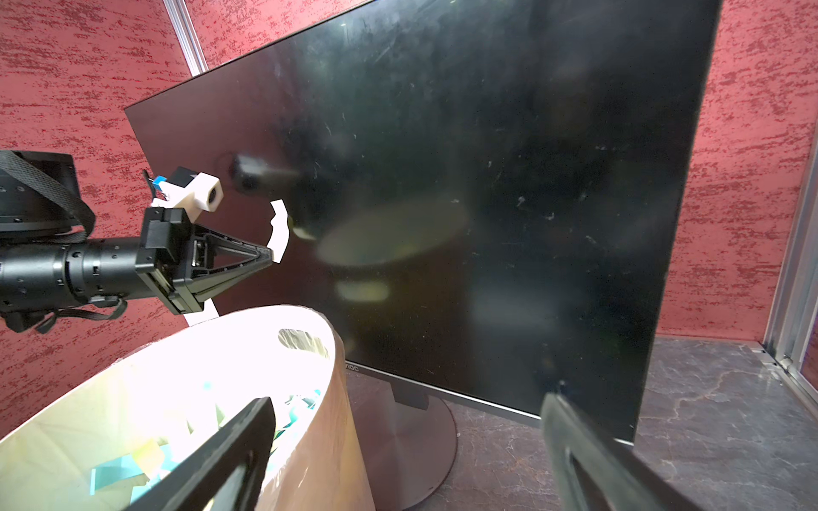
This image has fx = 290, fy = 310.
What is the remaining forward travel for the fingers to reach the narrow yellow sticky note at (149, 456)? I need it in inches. 4.4
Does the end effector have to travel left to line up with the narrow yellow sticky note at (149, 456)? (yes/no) Yes
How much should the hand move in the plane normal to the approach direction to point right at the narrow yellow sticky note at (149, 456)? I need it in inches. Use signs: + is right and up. (-10.5, -8.7)
